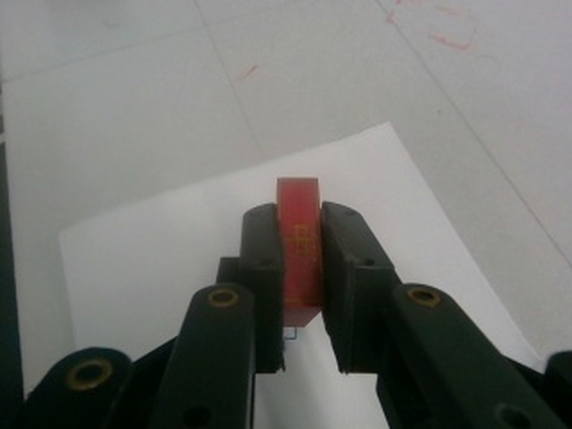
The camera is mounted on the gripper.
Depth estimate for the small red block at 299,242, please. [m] 0.097 m
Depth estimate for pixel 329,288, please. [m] 0.088 m
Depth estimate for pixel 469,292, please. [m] 0.144 m
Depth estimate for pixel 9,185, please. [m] 0.159 m
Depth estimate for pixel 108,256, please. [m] 0.146 m
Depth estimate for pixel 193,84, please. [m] 0.185 m
